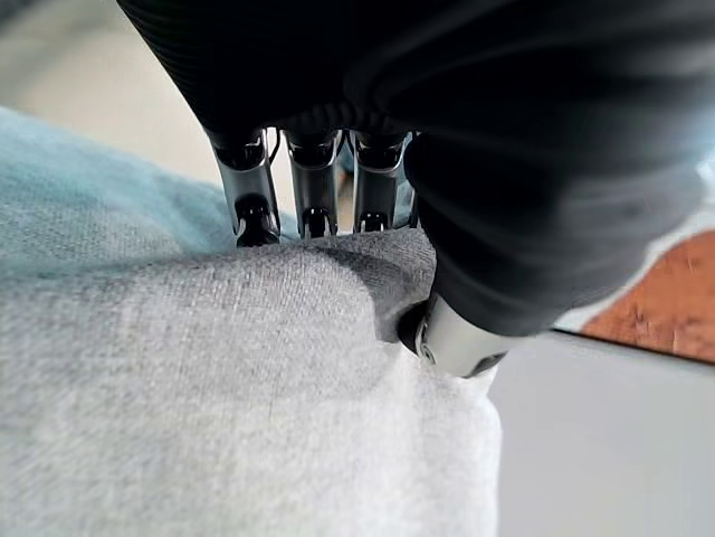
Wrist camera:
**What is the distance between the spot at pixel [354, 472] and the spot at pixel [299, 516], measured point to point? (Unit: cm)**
around 2cm

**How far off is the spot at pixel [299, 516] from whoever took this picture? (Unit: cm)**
around 10cm

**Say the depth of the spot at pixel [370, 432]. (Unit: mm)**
around 118mm

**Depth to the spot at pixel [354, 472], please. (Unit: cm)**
around 11cm

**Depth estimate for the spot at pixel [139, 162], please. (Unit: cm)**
around 16cm

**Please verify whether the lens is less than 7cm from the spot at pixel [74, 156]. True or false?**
false

